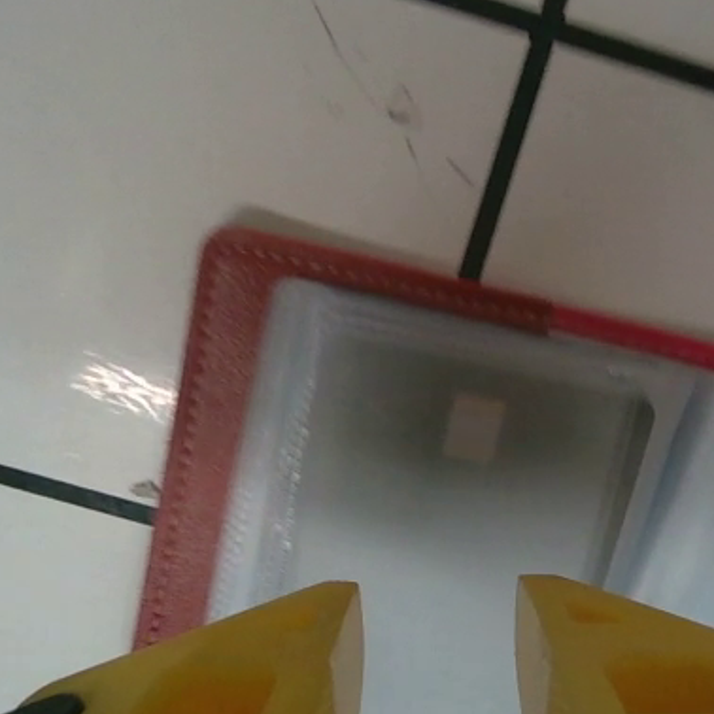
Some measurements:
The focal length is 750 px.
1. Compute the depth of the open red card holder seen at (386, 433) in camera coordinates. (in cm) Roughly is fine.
Roughly 12 cm.
